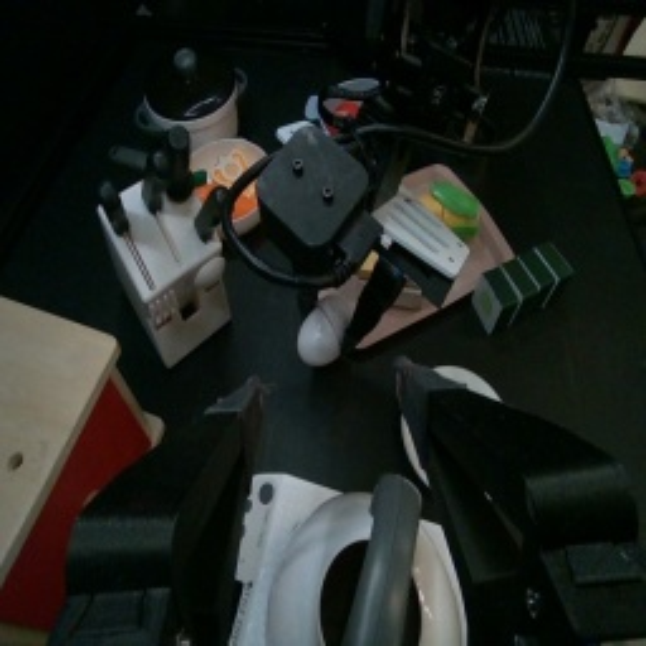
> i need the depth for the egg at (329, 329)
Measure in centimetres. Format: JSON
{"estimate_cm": 35.9}
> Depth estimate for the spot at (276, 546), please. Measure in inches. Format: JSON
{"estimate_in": 12.8}
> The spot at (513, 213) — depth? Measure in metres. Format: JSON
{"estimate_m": 0.521}
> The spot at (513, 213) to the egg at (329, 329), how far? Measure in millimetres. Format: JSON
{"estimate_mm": 315}
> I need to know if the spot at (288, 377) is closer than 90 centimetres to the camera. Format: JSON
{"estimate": true}
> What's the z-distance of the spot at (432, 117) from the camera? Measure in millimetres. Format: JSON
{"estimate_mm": 242}
